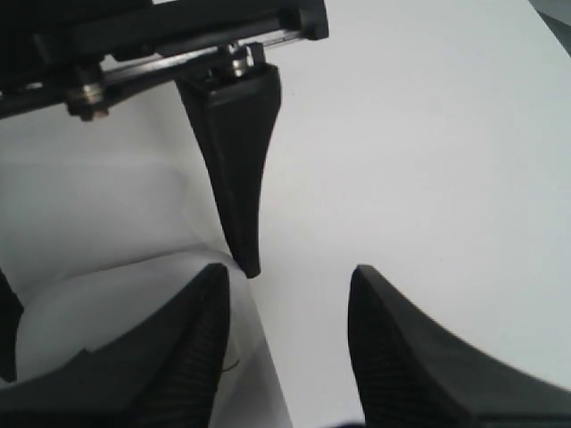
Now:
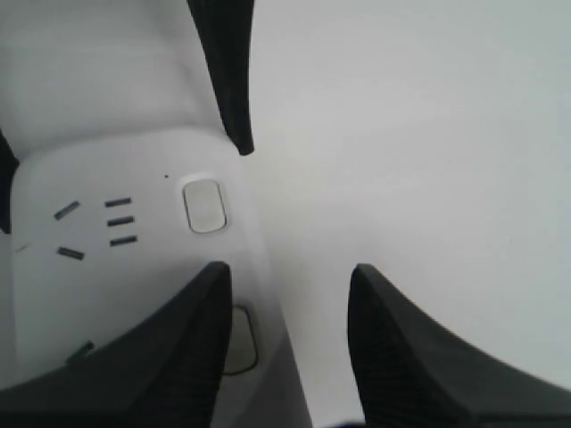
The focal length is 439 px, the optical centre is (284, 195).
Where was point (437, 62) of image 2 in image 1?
[418, 161]
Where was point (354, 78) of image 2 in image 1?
[344, 181]
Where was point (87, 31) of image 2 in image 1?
[82, 146]
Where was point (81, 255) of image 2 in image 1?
hidden
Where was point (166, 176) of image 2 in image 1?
hidden
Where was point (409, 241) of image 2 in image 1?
hidden
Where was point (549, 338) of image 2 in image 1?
out of view
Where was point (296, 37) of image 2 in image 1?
[286, 141]
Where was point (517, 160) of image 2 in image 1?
[501, 254]
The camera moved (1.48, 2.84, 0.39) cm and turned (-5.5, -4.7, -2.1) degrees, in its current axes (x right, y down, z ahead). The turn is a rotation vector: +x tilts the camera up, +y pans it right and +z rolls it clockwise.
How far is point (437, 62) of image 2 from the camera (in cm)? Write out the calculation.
Same point in image 1: (418, 161)
Lens distortion: small
Without the rotation = (418, 161) rotated by (5.5, 4.7, 2.1) degrees = (462, 122)
Shift in y = 122 - 62 = 60 px
Pixels from centre = 122 - 195 = -73 px
Depth = (focal length * move down - pixels from centre * move ahead) / shift = (439 * 2.84 - (-73) * 0.39) / 60 = (1246.76 - (-28.47)) / 60 = 1275.23 / 60 = 21.3 cm
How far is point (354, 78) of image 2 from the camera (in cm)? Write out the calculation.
Same point in image 1: (344, 181)
Lens distortion: small
Without the rotation = (344, 181) rotated by (5.5, 4.7, 2.1) degrees = (383, 141)
Shift in y = 141 - 78 = 63 px
Pixels from centre = 141 - 195 = -54 px
Depth = (focal length * move down - pixels from centre * move ahead) / shift = (439 * 2.84 - (-54) * 0.39) / 63 = (1246.76 - (-21.06)) / 63 = 1267.82 / 63 = 20.1 cm
